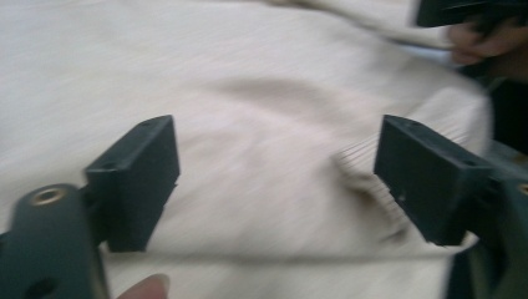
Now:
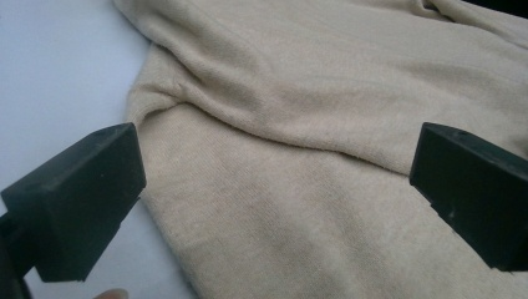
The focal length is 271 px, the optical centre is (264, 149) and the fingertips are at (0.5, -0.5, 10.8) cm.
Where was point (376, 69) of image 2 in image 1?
[187, 96]
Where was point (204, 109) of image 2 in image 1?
out of view
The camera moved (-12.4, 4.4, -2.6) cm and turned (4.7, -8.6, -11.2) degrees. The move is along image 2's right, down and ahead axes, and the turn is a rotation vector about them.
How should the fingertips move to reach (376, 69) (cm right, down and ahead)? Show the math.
Match in image 1: (187, 96)
Lens distortion: small
Corrected for the turn = (187, 96) rotated by (-4.7, 8.6, 11.2) degrees = (239, 110)
Disparity in x = 239 − 376 = -137 px
Pixels from centre = 239 − 264 = -25 px
Depth = (focal length × move right − pixels from centre × move ahead) ÷ disparity = (271 × (-12.4) − (-25) × (-2.6)) ÷ (-137) = (-3360.4 − 65) ÷ (-137) = -3425.4 ÷ (-137) = 25.0 cm
Right of the camera = (x − centre x) × depth ÷ focal length = (376 − 264) × 25.0 ÷ 271 = 10.3 cm
Down from the camera = (y − centre y) × depth ÷ focal length = (69 − 149) × 25.0 ÷ 271 = -7.4 cm
Offset = (right, down, depth) − fingertips = (10.3, -7.4, 25.0) − (0.5, -0.5, 10.8) = (9.8, -6.9, 14.2) cm
Between the fingers? no
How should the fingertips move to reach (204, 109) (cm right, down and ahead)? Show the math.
Match in image 1: out of view, so can't triangulate
Depth by eye ≈ 16.7 cm
Right of the camera = (x − centre x) × depth ÷ focal length = (204 − 264) × 16.7 ÷ 271 = -3.7 cm
Down from the camera = (y − centre y) × depth ÷ focal length = (109 − 149) × 16.7 ÷ 271 = -2.5 cm
Offset = (right, down, depth) − fingertips = (-3.7, -2.5, 16.7) − (0.5, -0.5, 10.8) = (-4.2, -2.0, 5.9) cm
Between the fingers? no
